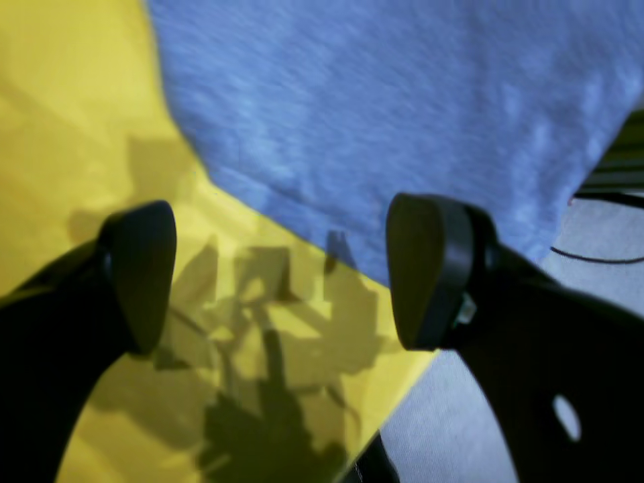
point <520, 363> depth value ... 7 cm
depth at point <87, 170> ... 22 cm
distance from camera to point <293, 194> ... 24 cm
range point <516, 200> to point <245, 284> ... 20 cm
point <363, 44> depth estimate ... 23 cm
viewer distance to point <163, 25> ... 20 cm
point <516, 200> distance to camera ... 27 cm
